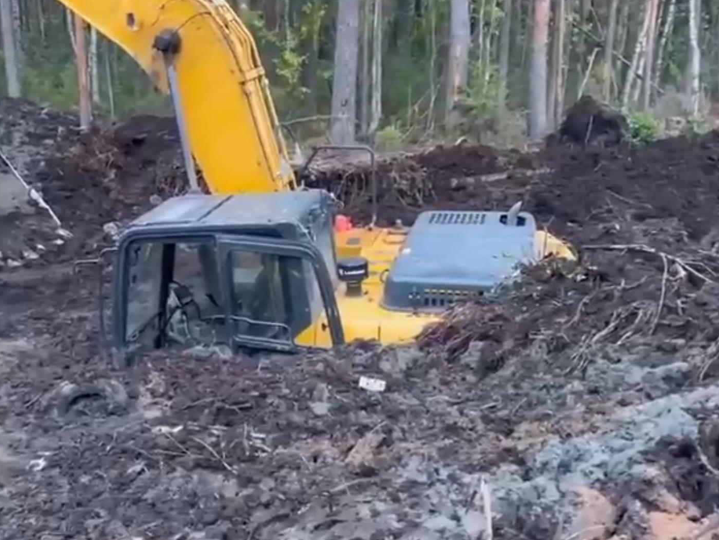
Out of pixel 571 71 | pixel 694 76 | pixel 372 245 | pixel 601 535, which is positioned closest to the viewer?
pixel 601 535

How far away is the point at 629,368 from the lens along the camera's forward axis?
602 centimetres

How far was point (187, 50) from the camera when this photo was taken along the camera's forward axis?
756 cm

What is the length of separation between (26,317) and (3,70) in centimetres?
482

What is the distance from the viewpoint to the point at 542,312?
6524 mm

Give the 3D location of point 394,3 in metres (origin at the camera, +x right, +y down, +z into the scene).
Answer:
(0.76, -5.88, 26.69)

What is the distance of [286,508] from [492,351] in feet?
6.22

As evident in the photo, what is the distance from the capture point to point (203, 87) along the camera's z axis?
24.9 ft

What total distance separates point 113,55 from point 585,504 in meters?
15.4

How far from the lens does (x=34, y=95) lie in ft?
49.7

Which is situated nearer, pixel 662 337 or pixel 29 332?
pixel 662 337

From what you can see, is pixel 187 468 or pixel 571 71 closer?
pixel 187 468

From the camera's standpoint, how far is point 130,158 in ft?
47.4

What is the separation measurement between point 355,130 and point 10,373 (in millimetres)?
14177

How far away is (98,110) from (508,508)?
13837mm

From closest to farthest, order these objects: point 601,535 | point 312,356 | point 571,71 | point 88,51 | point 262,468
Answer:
point 601,535
point 262,468
point 312,356
point 88,51
point 571,71

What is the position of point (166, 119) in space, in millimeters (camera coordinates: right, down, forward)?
(-2488, -1949, 15484)

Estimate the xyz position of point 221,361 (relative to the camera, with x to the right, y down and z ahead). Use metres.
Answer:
(-0.69, 0.46, 6.04)

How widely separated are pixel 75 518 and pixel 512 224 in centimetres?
352

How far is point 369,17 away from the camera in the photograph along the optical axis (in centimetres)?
2490

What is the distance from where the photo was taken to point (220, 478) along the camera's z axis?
16.4 ft

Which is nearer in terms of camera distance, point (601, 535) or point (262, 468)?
point (601, 535)

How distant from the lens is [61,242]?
1062 centimetres
